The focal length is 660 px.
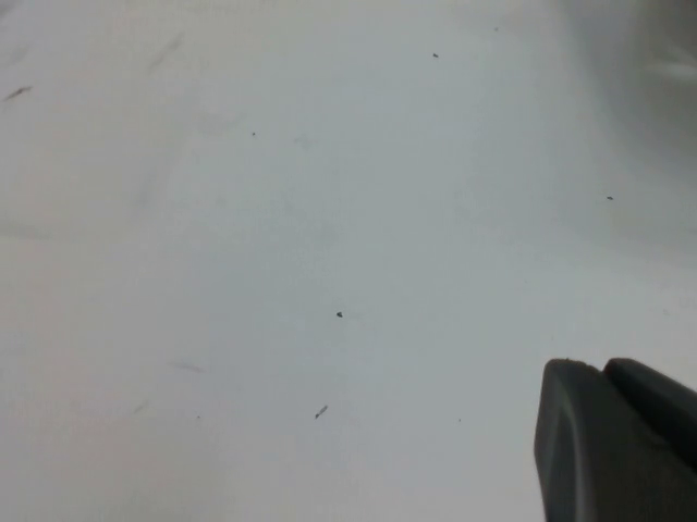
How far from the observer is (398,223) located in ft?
1.111

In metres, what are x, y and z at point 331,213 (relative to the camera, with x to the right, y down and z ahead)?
(-0.007, -0.032, 0.343)

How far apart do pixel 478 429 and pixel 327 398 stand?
0.192 ft

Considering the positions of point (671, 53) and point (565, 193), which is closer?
point (565, 193)

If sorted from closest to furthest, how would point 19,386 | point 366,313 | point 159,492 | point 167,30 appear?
point 159,492 → point 19,386 → point 366,313 → point 167,30

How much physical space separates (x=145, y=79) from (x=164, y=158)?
0.313 feet

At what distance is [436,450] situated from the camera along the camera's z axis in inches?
9.51

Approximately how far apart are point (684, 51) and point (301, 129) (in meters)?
0.309

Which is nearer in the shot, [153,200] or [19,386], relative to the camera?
[19,386]

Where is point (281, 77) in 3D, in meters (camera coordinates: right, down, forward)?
(-0.043, -0.135, 0.450)

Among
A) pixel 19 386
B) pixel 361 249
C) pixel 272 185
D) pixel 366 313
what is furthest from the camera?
pixel 272 185

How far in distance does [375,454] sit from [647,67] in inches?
14.97

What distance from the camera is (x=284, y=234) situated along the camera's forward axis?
1.082ft

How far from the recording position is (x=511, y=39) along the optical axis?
1.655 feet

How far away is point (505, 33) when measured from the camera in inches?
20.24

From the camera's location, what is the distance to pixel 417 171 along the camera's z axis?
37.3 cm

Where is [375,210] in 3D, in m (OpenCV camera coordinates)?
(0.016, -0.034, 0.346)

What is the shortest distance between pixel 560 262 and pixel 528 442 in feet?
0.350

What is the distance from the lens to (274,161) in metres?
0.377

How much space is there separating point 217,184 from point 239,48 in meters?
0.167

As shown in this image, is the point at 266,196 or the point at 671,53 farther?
the point at 671,53

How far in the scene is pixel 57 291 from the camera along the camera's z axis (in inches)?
11.67

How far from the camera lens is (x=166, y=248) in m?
0.320
